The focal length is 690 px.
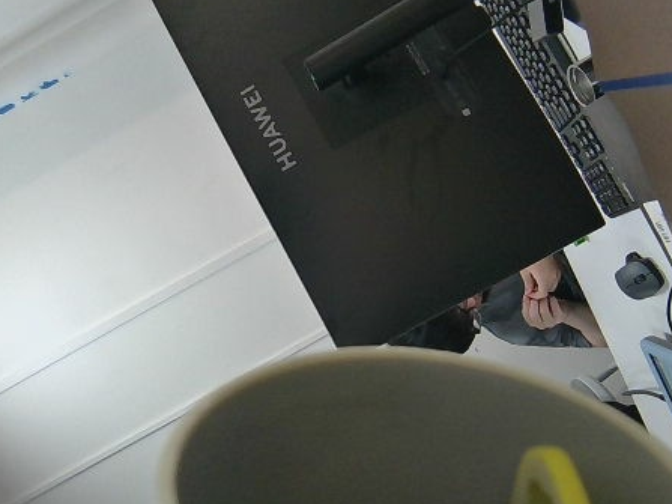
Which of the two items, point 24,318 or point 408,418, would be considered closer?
point 408,418

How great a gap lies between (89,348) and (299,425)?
254.7 cm

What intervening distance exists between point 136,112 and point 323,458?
8.194 ft

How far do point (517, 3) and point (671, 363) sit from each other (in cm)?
60.5

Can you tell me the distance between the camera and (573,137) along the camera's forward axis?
1.016 metres

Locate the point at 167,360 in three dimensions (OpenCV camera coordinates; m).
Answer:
(-0.613, 0.394, 2.507)

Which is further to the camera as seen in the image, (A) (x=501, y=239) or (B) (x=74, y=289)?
(B) (x=74, y=289)

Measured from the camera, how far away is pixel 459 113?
766 mm

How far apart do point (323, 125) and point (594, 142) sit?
412mm

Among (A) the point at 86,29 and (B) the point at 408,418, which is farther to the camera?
(A) the point at 86,29

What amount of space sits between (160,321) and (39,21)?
104.5 centimetres

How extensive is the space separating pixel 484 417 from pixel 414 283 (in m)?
0.602

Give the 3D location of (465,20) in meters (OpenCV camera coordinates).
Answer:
(0.143, -0.255, 0.786)

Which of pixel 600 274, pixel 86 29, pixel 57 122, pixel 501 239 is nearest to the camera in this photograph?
pixel 501 239

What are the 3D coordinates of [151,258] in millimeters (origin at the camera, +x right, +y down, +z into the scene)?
(-664, 22, 2493)

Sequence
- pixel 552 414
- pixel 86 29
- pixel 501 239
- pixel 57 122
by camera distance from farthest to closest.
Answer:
1. pixel 57 122
2. pixel 86 29
3. pixel 501 239
4. pixel 552 414

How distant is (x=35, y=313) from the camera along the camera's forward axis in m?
2.498

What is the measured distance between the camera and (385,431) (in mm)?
143

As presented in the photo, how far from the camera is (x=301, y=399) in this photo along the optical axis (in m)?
0.137

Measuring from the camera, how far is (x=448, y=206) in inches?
29.49

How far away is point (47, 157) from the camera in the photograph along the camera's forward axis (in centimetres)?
248.3

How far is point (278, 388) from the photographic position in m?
0.133

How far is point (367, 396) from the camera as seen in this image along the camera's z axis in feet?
0.465
